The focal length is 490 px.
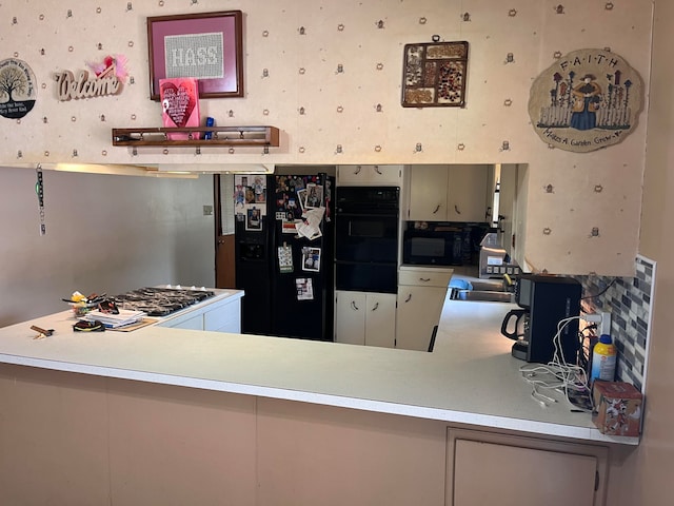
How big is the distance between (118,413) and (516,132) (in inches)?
76.0

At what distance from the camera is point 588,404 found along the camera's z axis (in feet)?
5.27

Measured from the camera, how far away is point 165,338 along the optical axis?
2.27 metres

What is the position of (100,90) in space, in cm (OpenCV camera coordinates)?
(-98, -67, 203)

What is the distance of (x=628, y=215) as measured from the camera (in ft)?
5.14

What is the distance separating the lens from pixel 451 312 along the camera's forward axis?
9.82 feet

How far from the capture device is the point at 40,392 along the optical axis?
2.20 meters

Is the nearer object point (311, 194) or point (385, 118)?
point (385, 118)

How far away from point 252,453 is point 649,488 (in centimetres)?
133

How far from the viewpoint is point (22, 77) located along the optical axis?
2.16 m

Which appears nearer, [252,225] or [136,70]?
[136,70]

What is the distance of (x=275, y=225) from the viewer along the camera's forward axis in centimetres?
477

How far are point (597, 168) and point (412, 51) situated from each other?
2.37ft

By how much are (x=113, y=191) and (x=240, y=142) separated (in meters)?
2.86

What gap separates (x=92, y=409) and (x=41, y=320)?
736 mm

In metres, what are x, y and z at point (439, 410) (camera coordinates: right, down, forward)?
(0.33, 0.50, 1.56)

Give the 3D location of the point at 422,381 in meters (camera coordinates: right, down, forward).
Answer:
(0.31, 0.47, 1.79)

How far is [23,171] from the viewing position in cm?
337

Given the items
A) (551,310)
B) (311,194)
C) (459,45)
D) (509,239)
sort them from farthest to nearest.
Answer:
(311,194)
(509,239)
(551,310)
(459,45)

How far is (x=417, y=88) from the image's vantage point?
1.68 metres

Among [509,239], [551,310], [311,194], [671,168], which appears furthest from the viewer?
[311,194]

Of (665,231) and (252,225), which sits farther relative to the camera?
(252,225)

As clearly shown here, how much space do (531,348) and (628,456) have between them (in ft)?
1.76
